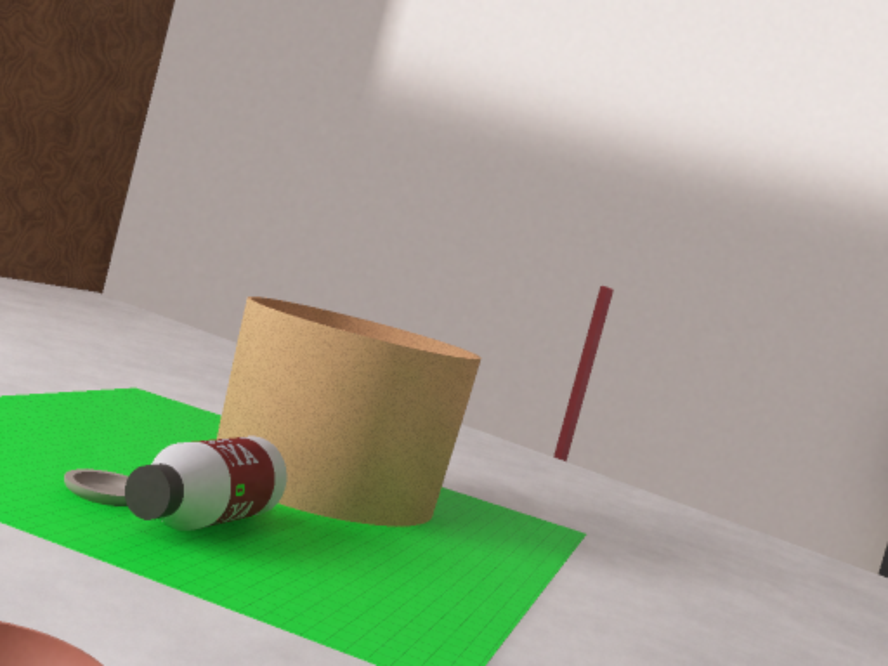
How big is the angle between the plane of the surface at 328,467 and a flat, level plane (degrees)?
approximately 88°

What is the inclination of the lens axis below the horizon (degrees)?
approximately 3°

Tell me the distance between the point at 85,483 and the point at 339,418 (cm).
approximately 16.8 cm

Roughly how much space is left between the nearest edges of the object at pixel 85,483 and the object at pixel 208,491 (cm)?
approximately 1.1 cm

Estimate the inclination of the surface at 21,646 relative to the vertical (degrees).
approximately 21°

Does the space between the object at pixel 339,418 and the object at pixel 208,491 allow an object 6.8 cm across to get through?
no

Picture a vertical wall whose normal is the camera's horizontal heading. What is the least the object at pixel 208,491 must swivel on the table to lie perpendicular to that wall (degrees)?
approximately 21°

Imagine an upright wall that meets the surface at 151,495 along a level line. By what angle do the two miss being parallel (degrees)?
approximately 0°

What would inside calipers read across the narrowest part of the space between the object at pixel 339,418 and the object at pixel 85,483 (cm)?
approximately 9.4 cm

